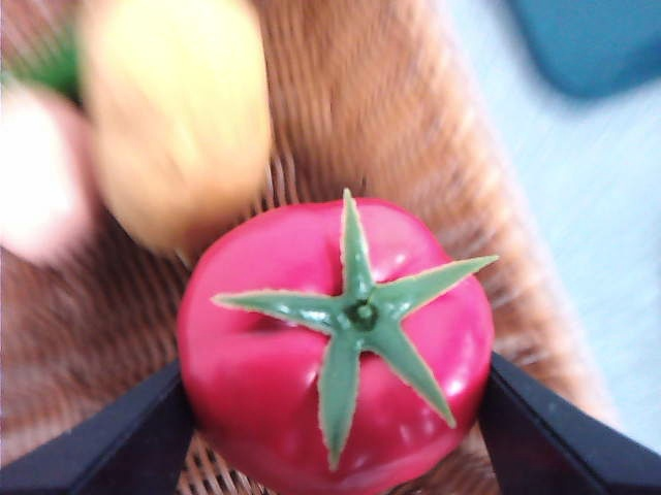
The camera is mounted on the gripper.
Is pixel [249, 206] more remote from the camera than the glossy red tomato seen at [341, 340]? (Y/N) Y.
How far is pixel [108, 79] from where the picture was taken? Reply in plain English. Along the camera's viewing axis, pixel [108, 79] is 14.3 cm out.
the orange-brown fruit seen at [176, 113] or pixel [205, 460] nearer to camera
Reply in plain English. Of the orange-brown fruit seen at [176, 113] and pixel [205, 460], the one in front from the camera's view is the orange-brown fruit seen at [176, 113].
